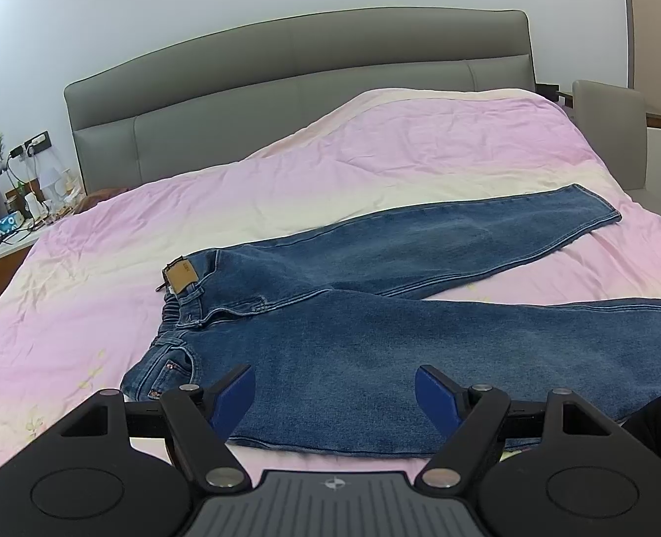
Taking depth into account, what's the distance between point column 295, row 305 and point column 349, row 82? 99.4 cm
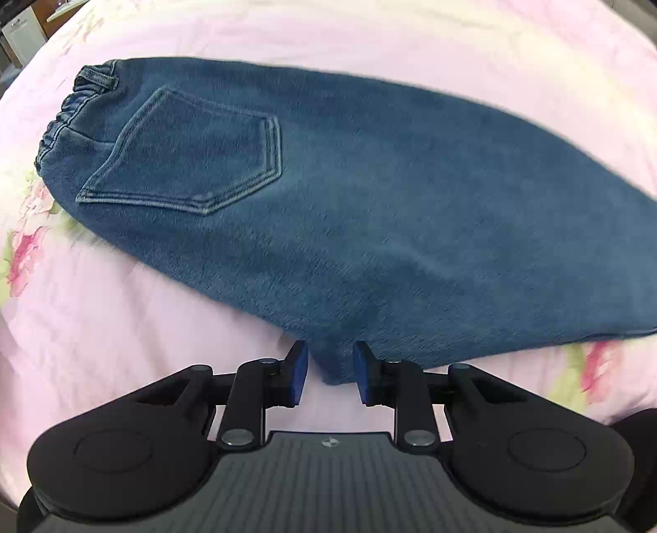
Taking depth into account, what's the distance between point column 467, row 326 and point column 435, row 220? 7.9 cm
